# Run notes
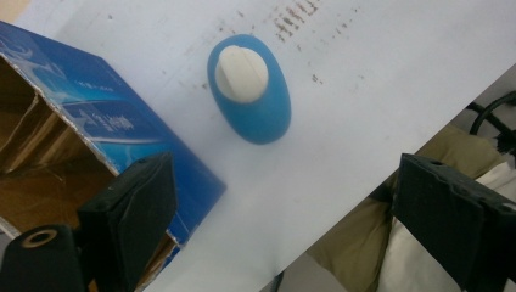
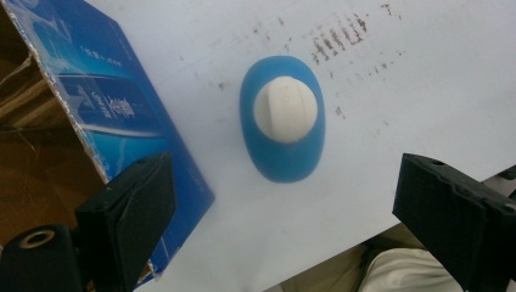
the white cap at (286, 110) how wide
Maybe 1.3 in.
